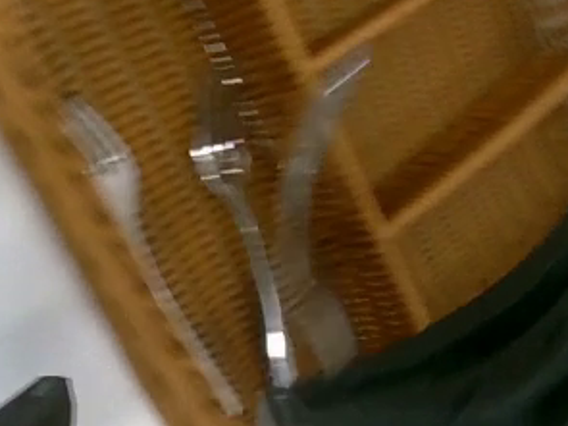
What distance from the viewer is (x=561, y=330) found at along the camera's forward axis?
0.174 m

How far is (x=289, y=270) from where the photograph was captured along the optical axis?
1.272 ft

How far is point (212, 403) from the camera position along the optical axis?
0.936 feet

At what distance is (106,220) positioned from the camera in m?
0.265

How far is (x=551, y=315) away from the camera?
0.592 ft

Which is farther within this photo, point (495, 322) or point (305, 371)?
point (305, 371)

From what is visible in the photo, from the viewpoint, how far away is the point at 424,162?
0.434m

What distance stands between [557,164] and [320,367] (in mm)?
255

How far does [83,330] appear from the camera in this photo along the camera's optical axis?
31.8cm

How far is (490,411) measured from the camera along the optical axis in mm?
178

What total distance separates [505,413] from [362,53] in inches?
11.82

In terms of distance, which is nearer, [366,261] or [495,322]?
[495,322]

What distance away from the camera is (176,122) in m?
0.356

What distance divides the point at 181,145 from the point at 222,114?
0.089 feet

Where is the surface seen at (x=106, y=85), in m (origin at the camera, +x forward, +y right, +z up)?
(0.332, -0.078, 0.055)

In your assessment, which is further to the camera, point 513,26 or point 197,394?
point 513,26

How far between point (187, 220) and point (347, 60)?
0.469ft

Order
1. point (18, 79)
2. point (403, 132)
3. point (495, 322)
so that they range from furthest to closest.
point (403, 132), point (18, 79), point (495, 322)

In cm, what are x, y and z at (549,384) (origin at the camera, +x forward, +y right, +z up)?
(17.1, 5.8, -3.8)

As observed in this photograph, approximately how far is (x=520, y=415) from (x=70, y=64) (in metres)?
0.231

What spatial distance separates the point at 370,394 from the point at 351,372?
12 mm

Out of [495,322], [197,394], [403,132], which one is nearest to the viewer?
[495,322]

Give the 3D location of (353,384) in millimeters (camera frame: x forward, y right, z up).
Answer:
(217, 20, -49)
